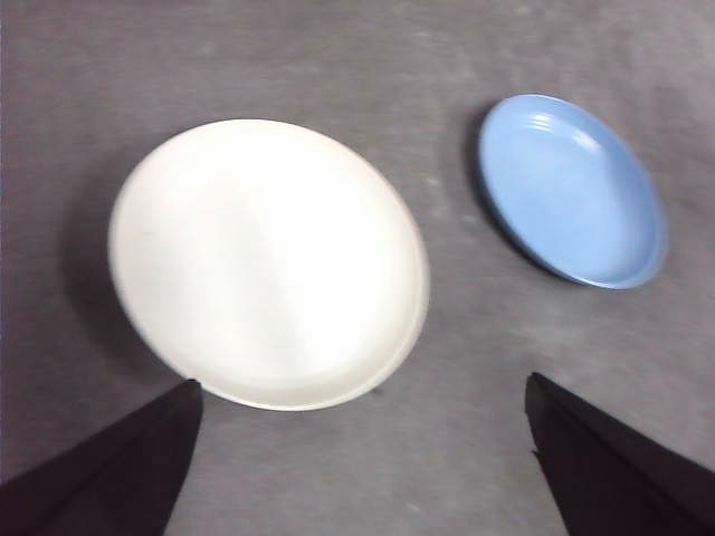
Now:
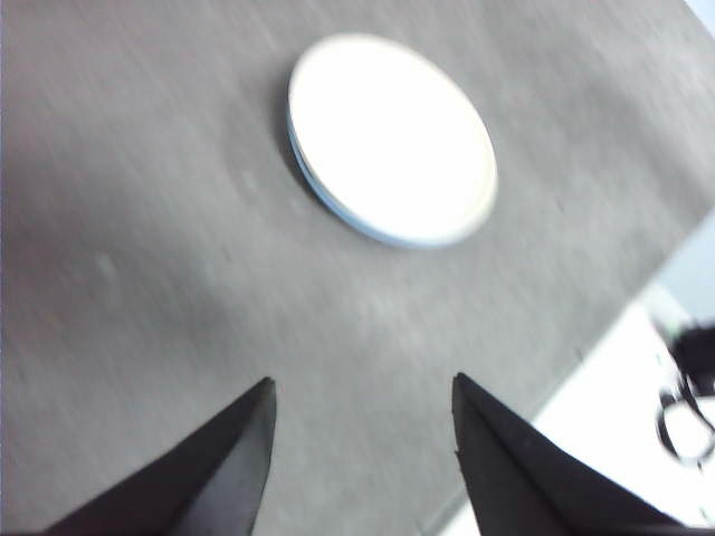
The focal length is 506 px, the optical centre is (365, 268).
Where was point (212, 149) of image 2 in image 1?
[407, 150]
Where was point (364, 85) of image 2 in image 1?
[546, 134]
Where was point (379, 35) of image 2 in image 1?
[562, 97]
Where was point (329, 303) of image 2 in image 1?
[485, 317]
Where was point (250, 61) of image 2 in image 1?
[450, 89]
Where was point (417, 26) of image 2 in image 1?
[597, 99]
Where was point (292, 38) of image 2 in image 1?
[488, 80]
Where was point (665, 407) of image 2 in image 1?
out of view
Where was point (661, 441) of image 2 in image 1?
out of view
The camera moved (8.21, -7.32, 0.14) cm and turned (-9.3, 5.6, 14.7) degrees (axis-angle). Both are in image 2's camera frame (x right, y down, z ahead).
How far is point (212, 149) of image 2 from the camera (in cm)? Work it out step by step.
In image 1: (407, 150)
Lens distortion: small
Without the rotation = (407, 150) rotated by (9.3, -5.6, -14.7) degrees = (315, 59)
Disparity in x = 315 - 212 = 103 px
Pixels from centre = 315 - 365 = -50 px
Depth = (focal length × move right - pixels from centre × move ahead) / disparity = (506 × 8.21 - (-50) × 0.14) / 103 = (4154.26 - (-7)) / 103 = 4161.26 / 103 = 40.4 cm
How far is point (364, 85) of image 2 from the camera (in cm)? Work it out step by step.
In image 1: (546, 134)
Lens distortion: small
Without the rotation = (546, 134) rotated by (9.3, -5.6, -14.7) degrees = (451, 9)
Disparity in x = 451 - 364 = 87 px
Pixels from centre = 451 - 365 = 86 px
Depth = (focal length × move right - pixels from centre × move ahead) / disparity = (506 × 8.21 - 86 × 0.14) / 87 = (4154.26 - 12.04) / 87 = 4142.22 / 87 = 47.6 cm
